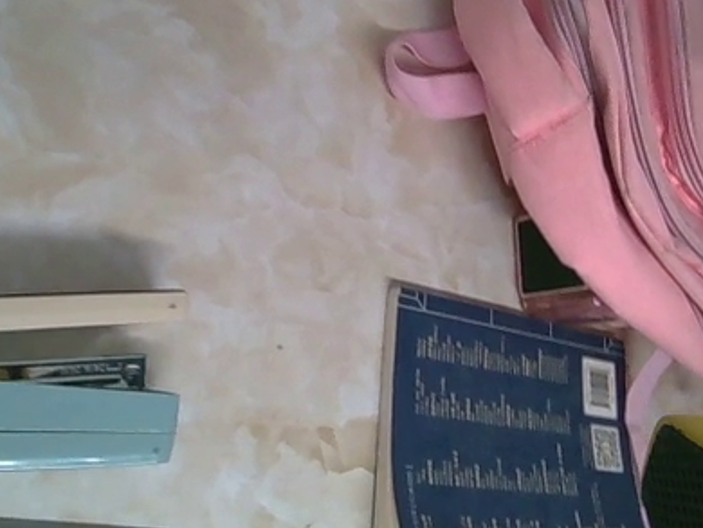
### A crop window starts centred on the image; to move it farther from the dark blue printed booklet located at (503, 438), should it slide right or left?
Left.

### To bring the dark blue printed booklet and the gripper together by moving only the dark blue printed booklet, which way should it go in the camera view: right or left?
Left.

